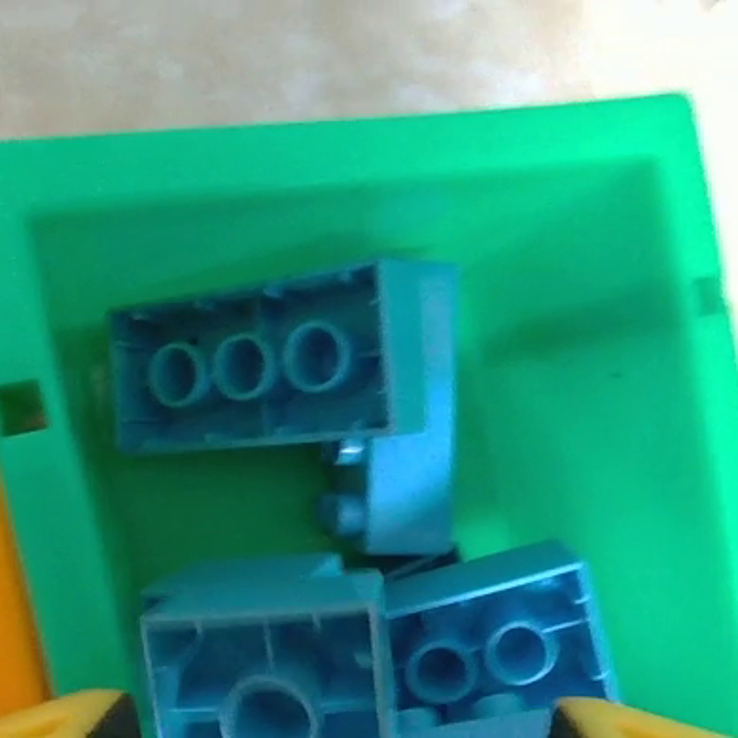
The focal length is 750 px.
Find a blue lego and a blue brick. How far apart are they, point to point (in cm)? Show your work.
Blue lego: pixel (313, 358), depth ≈ 14.1 cm
Blue brick: pixel (502, 623), depth ≈ 14.5 cm
Difference across the image ≈ 6.3 cm
Depth difference = 14.5 − 14.1 = 0.4 cm
Straight-line distance = √(difference across the image² + depth difference²) = √(6.3² + 0.4²) = 6.3 cm
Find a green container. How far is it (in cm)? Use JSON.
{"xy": [602, 430], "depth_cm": 15.1}
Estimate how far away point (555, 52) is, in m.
0.206
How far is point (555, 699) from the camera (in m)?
0.146
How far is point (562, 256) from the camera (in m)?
0.148
